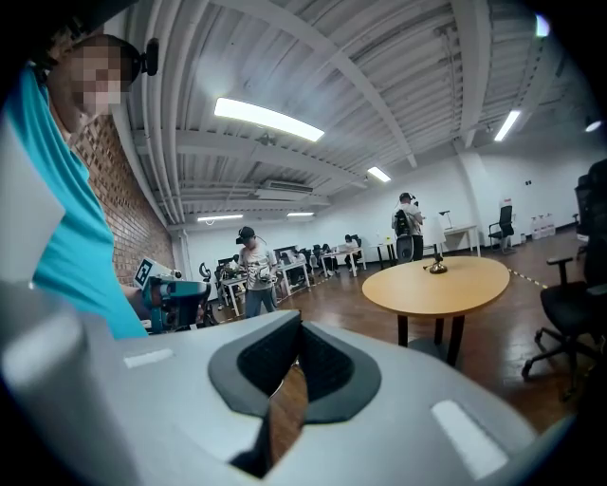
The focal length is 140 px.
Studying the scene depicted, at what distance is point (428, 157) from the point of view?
9.996 ft
